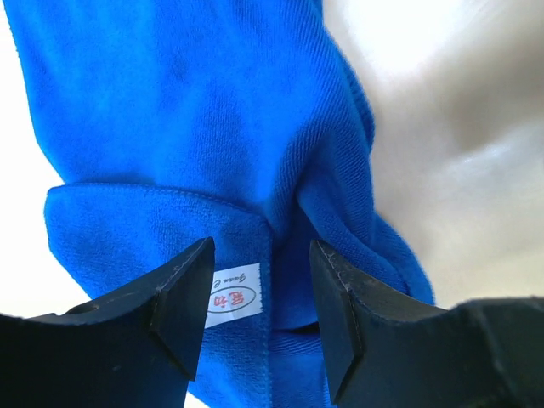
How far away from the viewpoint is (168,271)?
4.14 inches

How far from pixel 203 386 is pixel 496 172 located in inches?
6.68

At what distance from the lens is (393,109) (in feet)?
0.479

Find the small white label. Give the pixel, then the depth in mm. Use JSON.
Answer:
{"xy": [234, 299], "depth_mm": 145}

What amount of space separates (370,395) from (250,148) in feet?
0.343

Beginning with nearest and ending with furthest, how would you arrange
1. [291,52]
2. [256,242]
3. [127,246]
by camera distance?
[291,52]
[256,242]
[127,246]

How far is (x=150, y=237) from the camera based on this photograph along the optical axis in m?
0.165

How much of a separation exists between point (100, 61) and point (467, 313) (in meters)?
0.198

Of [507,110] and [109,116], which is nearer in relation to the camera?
[507,110]

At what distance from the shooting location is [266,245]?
14.6 centimetres

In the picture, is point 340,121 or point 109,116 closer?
point 340,121

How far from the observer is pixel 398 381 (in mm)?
60

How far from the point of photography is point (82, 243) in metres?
0.177

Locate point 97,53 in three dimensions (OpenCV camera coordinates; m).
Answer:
(-0.093, -0.081, 0.172)

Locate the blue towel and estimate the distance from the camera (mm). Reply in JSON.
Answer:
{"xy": [170, 102], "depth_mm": 157}

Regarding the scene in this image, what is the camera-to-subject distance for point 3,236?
0.859 ft

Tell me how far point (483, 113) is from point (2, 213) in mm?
320

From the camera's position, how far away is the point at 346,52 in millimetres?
143

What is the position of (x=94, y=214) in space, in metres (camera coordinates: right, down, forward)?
(-0.095, 0.003, 0.174)
